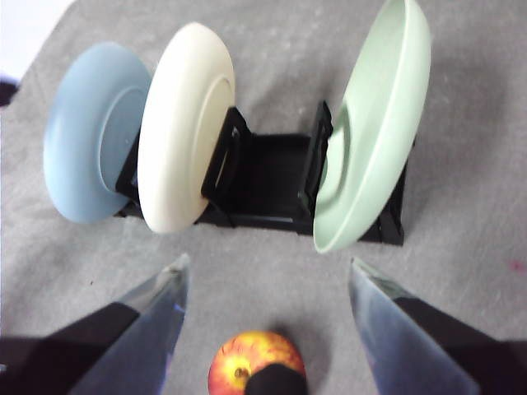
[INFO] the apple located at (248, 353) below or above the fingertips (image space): below
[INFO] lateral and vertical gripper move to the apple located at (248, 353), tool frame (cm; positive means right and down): -1.7, 13.8
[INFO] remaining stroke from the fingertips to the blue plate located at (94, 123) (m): 0.256
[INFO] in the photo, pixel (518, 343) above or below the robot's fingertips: below
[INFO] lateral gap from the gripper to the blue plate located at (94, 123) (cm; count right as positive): -16.9
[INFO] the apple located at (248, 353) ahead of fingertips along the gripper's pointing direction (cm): 11.3
